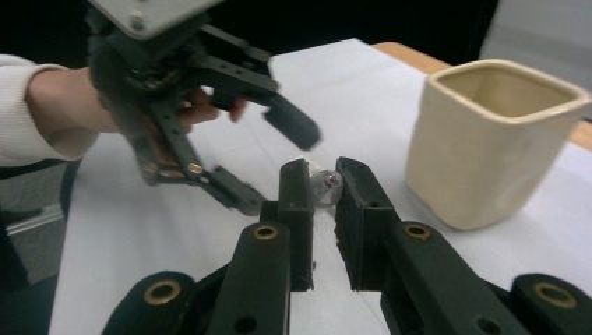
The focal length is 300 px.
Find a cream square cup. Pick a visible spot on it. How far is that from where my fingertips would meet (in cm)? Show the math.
Where the fingertips would meet: pixel (319, 184), depth ~ 11.2 cm
Cream square cup: pixel (494, 129), depth ~ 18.0 cm
Forward = object depth - fingertip depth = 18.0 - 11.2 = 6.8 cm
Right of the fingertips ~ 11.0 cm
Down from the fingertips ~ -2.9 cm
Distance = sqrt(forward**2 + right**2 + down**2) = sqrt(6.8**2 + 11.0**2 + (-2.9)**2) = 13.3 cm
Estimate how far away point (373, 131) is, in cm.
36.2
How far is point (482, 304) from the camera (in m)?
0.050
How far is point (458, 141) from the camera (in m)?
0.205
